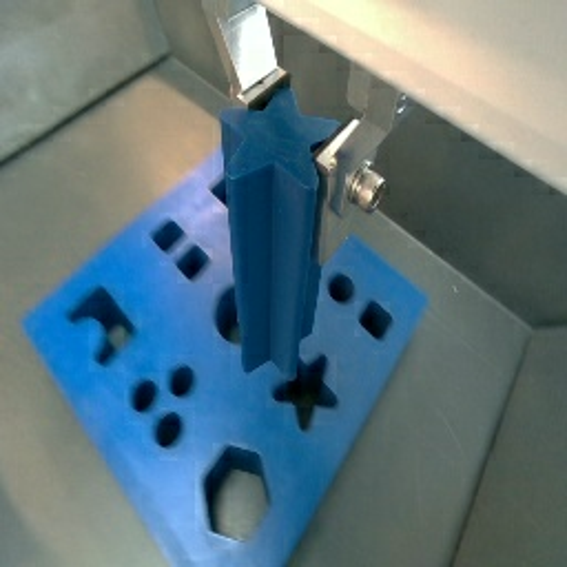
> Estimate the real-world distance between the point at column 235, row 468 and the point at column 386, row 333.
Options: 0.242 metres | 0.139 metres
0.139 metres
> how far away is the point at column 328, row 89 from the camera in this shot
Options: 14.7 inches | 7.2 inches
14.7 inches
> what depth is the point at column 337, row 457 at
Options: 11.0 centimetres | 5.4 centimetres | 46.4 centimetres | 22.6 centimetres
22.6 centimetres
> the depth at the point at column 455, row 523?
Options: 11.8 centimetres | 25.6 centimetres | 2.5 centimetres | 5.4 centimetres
25.6 centimetres
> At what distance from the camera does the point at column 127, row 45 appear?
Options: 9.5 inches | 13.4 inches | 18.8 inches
18.8 inches
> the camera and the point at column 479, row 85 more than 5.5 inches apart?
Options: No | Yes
No
